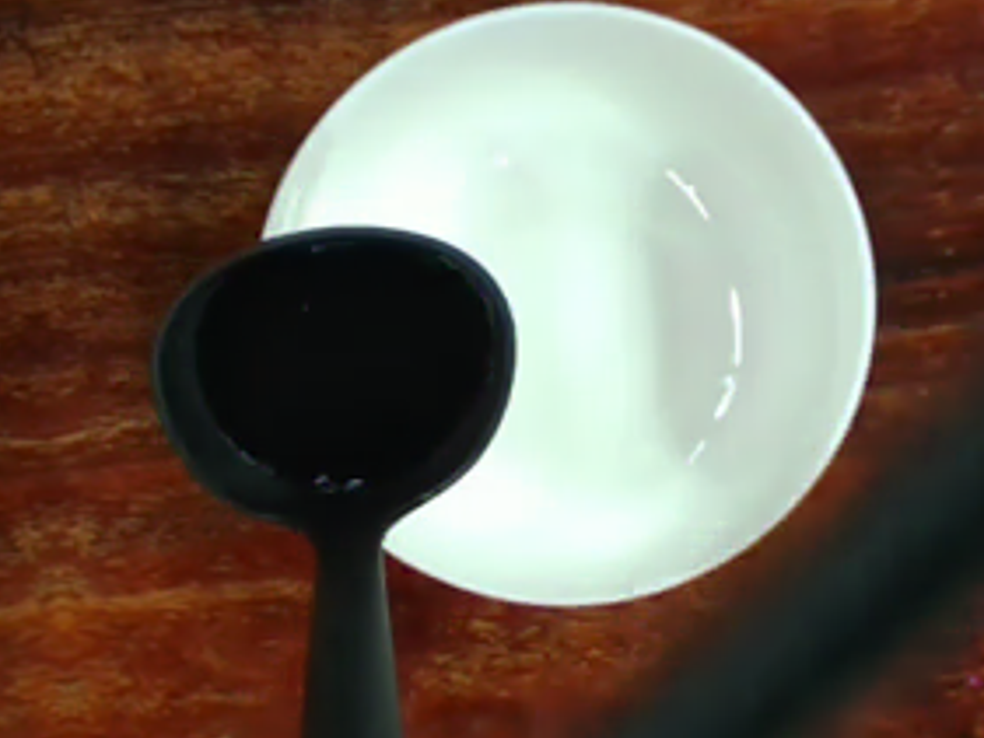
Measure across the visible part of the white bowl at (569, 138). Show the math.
Physical size ~ 18.0 cm
Opposite edges: (484, 16), (700, 570)
Apparent size = sqrt((700 - 484)**2 + (570 - 16)**2) = 595 px
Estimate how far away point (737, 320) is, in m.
0.525
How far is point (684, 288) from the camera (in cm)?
54.1
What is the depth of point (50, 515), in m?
0.580
